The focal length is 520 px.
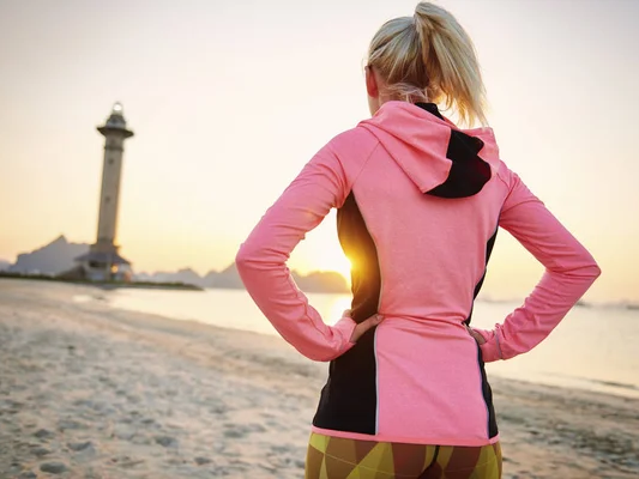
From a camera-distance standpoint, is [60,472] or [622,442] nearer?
[60,472]

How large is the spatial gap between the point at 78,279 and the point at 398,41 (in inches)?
2361

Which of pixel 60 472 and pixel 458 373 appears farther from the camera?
pixel 60 472

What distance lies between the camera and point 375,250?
4.72 feet

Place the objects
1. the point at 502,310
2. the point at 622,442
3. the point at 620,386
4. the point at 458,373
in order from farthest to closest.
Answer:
1. the point at 502,310
2. the point at 620,386
3. the point at 622,442
4. the point at 458,373

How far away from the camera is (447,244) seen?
4.74 feet

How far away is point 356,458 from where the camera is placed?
131 cm

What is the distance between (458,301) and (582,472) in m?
5.35

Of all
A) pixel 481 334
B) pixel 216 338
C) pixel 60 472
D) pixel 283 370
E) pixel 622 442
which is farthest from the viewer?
pixel 216 338

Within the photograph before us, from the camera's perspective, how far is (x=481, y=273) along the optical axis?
1543 millimetres

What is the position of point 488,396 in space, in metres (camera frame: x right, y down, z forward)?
(0.47, 0.44, 1.44)

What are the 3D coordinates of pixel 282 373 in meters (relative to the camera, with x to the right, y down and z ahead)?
(-0.74, 2.67, 10.37)

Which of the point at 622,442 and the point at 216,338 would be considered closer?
the point at 622,442

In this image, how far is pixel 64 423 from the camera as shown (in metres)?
5.36

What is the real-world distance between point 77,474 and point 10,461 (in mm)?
578

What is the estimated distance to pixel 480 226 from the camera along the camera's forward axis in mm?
1500

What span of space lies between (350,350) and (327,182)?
0.47 m

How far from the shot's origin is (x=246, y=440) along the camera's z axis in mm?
5546

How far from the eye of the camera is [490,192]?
5.09ft

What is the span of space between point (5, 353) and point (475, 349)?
9.35m

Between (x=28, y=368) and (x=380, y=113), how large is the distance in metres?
8.11

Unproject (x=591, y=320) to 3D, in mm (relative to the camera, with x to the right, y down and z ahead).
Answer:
(27431, 8152, 51961)

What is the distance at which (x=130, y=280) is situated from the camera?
64.0 metres
